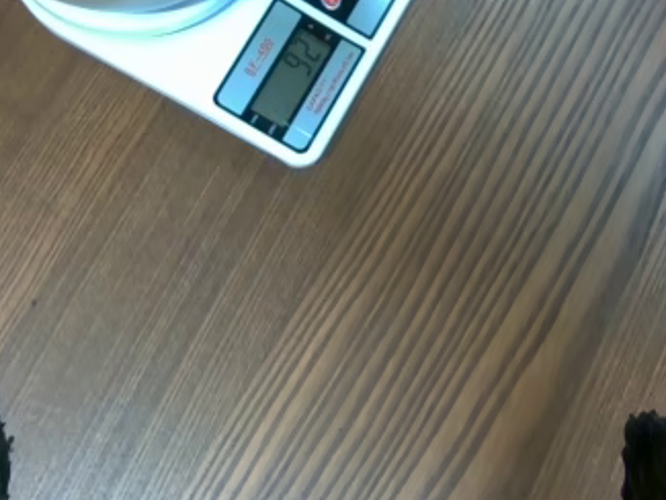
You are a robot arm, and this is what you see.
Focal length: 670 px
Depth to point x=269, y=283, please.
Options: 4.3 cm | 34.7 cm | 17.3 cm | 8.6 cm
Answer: 34.7 cm
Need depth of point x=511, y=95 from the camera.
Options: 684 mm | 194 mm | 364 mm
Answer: 364 mm
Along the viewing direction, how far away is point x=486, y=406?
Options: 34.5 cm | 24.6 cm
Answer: 34.5 cm
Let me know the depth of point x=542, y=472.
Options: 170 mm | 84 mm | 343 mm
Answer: 343 mm
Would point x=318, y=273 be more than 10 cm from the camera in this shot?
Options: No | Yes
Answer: Yes
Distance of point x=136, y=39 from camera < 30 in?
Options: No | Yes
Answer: Yes
